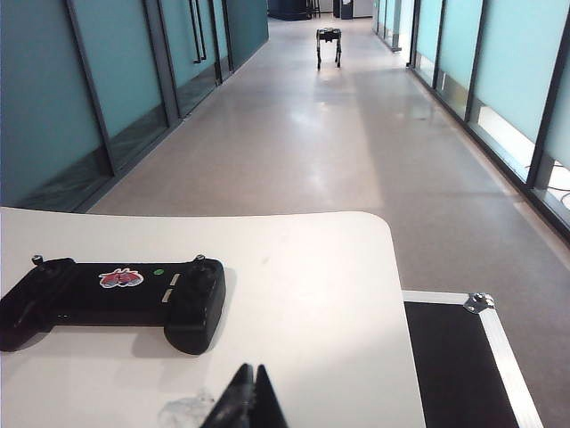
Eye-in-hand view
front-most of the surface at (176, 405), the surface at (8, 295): The surface at (176, 405).
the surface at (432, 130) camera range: 10.2 feet.
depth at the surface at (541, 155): 6.6 feet.
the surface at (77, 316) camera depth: 1.3 feet.
